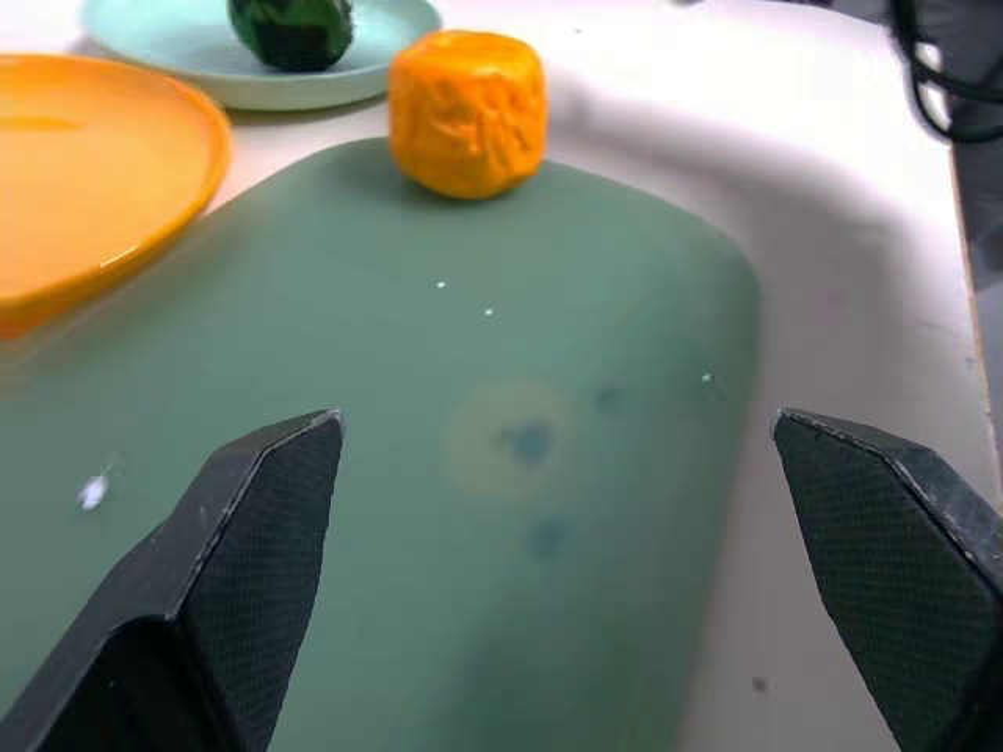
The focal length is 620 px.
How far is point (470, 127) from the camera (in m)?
0.242
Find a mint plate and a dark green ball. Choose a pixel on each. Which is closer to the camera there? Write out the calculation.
Mint plate: at (376, 35), depth ≈ 39.3 cm
Dark green ball: at (293, 28), depth ≈ 31.4 cm
Depths: 31.4 < 39.3
Closer: dark green ball
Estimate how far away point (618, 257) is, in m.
0.252
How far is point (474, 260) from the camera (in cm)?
24.2
